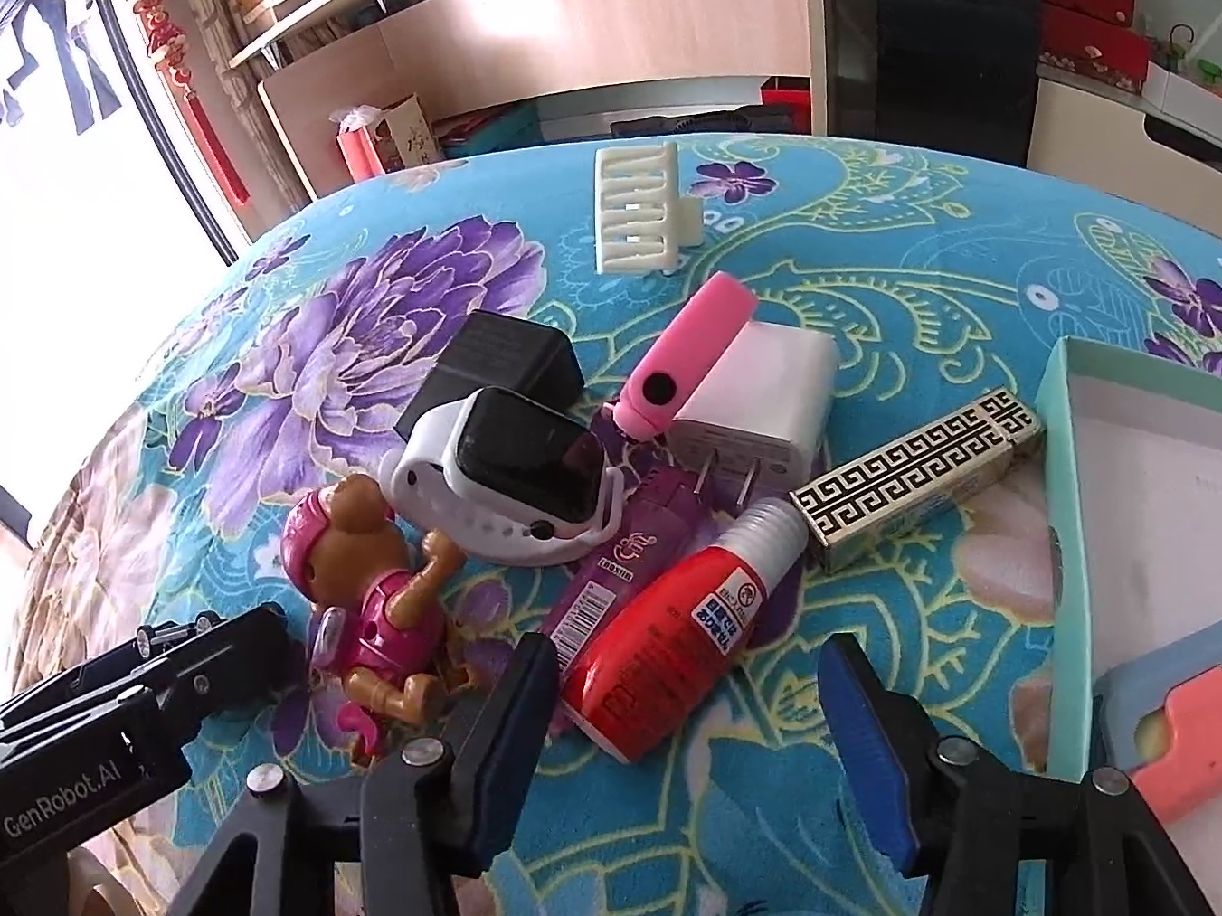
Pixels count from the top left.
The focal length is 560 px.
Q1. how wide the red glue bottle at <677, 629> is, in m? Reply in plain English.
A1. The red glue bottle at <677, 629> is approximately 0.026m in width.

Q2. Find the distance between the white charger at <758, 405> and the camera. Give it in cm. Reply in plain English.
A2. The white charger at <758, 405> appears at a camera distance of 14.3cm.

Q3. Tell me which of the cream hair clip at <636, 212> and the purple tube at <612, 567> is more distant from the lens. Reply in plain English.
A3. Measured from the camera, the farther of the cream hair clip at <636, 212> and the purple tube at <612, 567> is the cream hair clip.

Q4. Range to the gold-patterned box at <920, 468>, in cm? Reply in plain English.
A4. The gold-patterned box at <920, 468> has a depth from the camera of 13.8cm.

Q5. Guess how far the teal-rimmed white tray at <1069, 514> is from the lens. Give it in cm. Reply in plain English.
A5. Measured from the camera, the teal-rimmed white tray at <1069, 514> is 10.9cm away.

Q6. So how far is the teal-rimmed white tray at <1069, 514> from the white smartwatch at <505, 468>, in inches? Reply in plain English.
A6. The vector from the teal-rimmed white tray at <1069, 514> to the white smartwatch at <505, 468> has a length of 5.3in.

